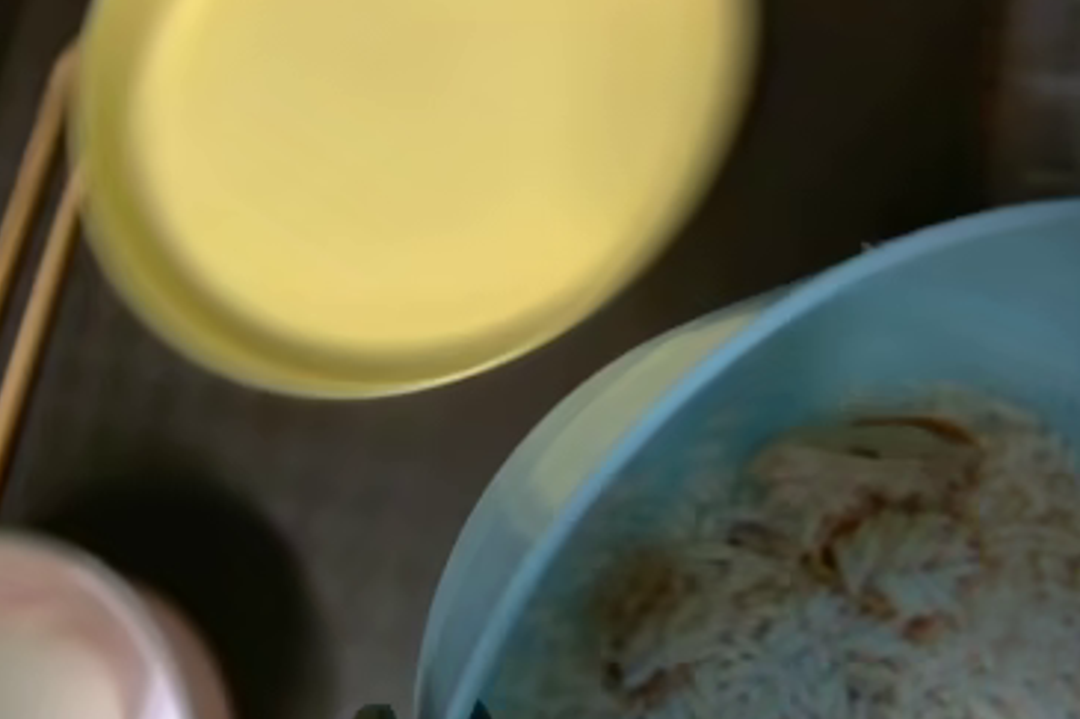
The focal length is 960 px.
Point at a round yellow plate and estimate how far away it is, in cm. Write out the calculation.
Location: (406, 102)
Endpoints: (72, 150), (723, 150)
Size in the image = 723 - 72 = 651 px
True size ≈ 18.2 cm
Distance from the camera = focal length · true size / size in the image = 960 · 18.2 / 651 = 26.8 cm
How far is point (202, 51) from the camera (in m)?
0.29
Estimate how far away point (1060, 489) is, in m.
0.12
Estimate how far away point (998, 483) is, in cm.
11.8
